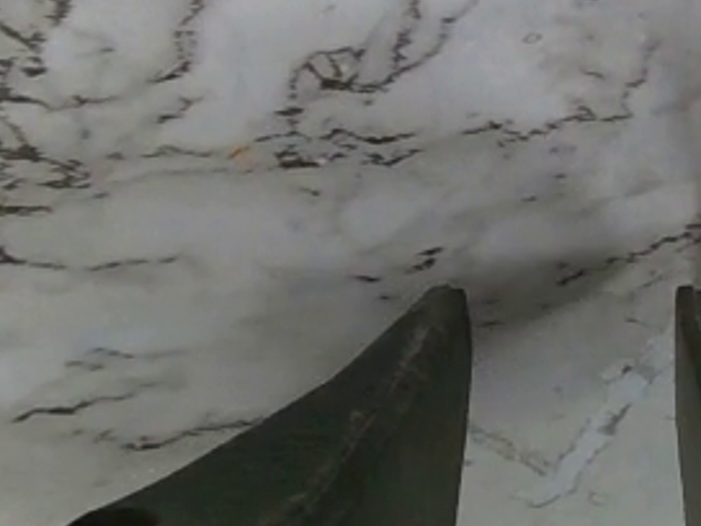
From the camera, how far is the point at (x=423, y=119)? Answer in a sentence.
The depth of the point at (x=423, y=119) is 14.6 centimeters.

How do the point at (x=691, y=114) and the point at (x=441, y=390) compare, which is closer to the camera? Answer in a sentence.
Between the point at (x=691, y=114) and the point at (x=441, y=390), the lens is nearest to the point at (x=441, y=390).

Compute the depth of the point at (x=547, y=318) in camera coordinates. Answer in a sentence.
Relative to the camera, the point at (x=547, y=318) sits at a depth of 16.1 centimeters.

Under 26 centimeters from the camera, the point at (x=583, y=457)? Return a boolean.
True

